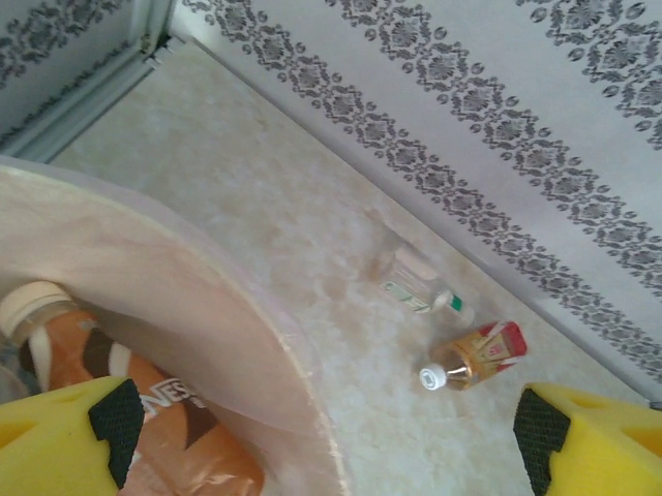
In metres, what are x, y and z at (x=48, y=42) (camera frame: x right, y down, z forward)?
(-0.281, -0.213, 0.410)

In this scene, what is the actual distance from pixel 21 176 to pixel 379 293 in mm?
487

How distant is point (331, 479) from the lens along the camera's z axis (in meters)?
0.16

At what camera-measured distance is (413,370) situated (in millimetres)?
566

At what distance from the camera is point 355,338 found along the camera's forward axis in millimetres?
536

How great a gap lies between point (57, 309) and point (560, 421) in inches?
8.52

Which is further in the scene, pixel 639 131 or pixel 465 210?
pixel 465 210

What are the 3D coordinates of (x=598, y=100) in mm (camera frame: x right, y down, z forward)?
(307, -169, 450)

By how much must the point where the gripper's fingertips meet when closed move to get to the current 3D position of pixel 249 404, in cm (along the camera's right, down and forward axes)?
(-3.4, 3.5, 8.9)

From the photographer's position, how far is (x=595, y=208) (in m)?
0.56

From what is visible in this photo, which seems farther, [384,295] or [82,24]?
[384,295]

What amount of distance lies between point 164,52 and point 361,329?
0.46m

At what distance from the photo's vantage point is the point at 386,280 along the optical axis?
0.56 m

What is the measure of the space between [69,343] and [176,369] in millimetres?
51

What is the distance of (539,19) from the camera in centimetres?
41.1

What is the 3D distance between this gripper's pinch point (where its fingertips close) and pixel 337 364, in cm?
43.1

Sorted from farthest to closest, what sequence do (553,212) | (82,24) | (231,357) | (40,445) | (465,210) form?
1. (465,210)
2. (553,212)
3. (82,24)
4. (231,357)
5. (40,445)

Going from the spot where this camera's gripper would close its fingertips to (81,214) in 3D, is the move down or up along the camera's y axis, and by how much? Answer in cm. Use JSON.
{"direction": "up", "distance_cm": 4.9}

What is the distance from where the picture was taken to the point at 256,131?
22.54 inches

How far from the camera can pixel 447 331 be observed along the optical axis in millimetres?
624

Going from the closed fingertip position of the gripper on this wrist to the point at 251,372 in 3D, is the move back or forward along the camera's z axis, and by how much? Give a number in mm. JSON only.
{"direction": "forward", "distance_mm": 84}

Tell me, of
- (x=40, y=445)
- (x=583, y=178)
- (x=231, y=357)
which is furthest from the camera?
(x=583, y=178)

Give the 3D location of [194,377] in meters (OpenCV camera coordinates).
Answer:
(-0.065, 0.064, 0.204)

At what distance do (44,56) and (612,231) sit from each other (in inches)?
29.29

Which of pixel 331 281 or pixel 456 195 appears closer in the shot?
pixel 331 281

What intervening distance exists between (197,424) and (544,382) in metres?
0.70

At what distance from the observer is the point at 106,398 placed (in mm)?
80
